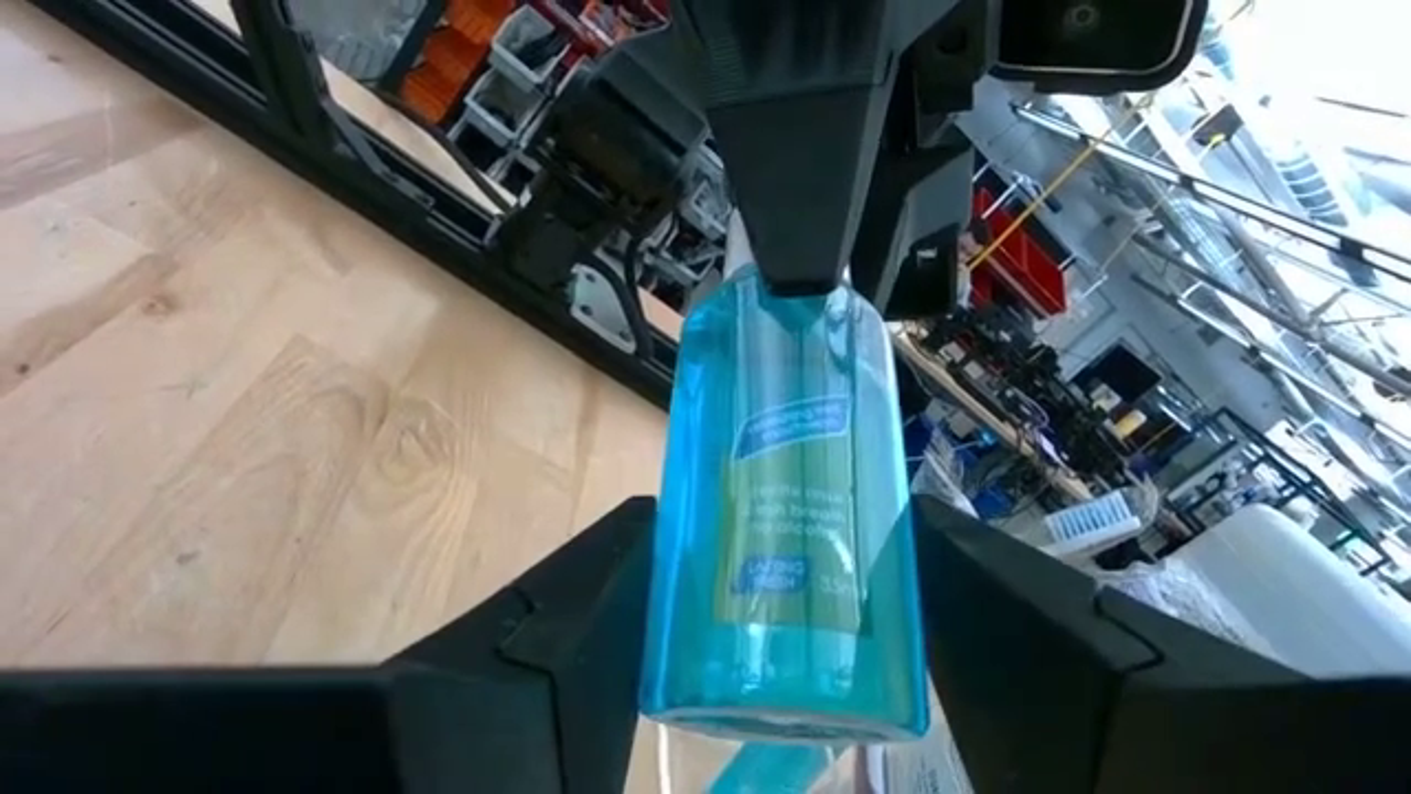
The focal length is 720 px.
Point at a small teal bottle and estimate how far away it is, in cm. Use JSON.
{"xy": [781, 662], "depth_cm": 8.0}
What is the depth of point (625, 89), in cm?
38.2
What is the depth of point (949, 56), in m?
0.168
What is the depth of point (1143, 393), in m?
4.634
